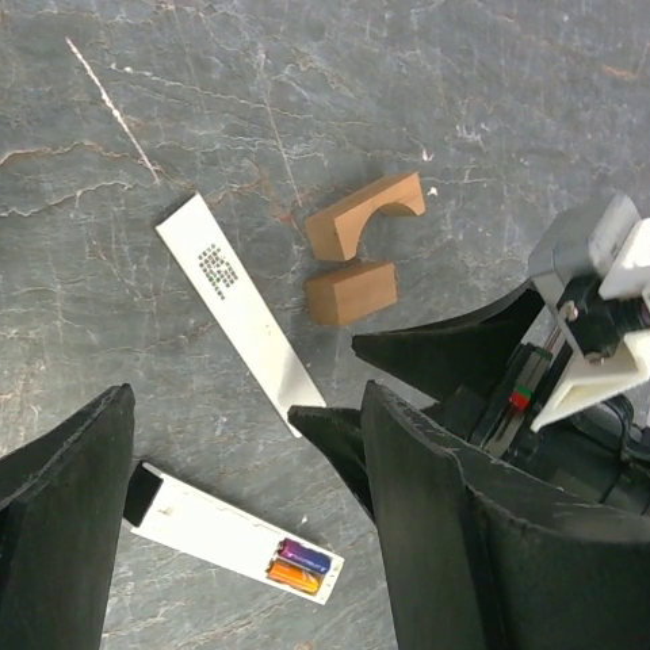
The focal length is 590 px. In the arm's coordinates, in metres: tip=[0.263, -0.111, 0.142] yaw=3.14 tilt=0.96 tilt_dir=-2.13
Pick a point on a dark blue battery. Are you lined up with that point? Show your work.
Dark blue battery: at (293, 551)
Going straight down, the gripper lands at: (66, 345)
Gap right in the image ≈ 0.117 m
Gap up in the image ≈ -0.125 m
Image right, in the arm's axes = (cos(yaw), sin(yaw)) = (cos(3.14), sin(3.14)) = (-1.000, 0.002)
Image up, in the arm's axes = (-sin(yaw), cos(yaw)) = (-0.002, -1.000)
Move = gap right × image right + gap up × image up = 0.117 × (-1.000, 0.002) + (-0.125) × (-0.002, -1.000) = (-0.117, 0.125) m
Target = tip + move = (0.263, -0.111) + (-0.117, 0.125) = (0.146, 0.014) m
Distance to move = √((-0.117)² + 0.125²) = 0.171 m
Lined up (within 0.02 m)? 0.171 ≥ 0.02, so no
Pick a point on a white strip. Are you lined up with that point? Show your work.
White strip: at (190, 230)
Going straight down, the gripper lands at: (66, 345)
Gap right in the image ≈ 0.061 m
Gap up in the image ≈ 0.051 m
Image right, in the arm's axes = (cos(yaw), sin(yaw)) = (cos(3.14), sin(3.14)) = (-1.000, 0.002)
Image up, in the arm's axes = (-sin(yaw), cos(yaw)) = (-0.002, -1.000)
Move = gap right × image right + gap up × image up = 0.061 × (-1.000, 0.002) + 0.051 × (-0.002, -1.000) = (-0.061, -0.051) m
Target = tip + move = (0.263, -0.111) + (-0.061, -0.051) = (0.202, -0.162) m
Distance to move = √((-0.061)² + (-0.051)²) = 0.080 m
Lined up (within 0.02 m)? 0.080 ≥ 0.02, so no
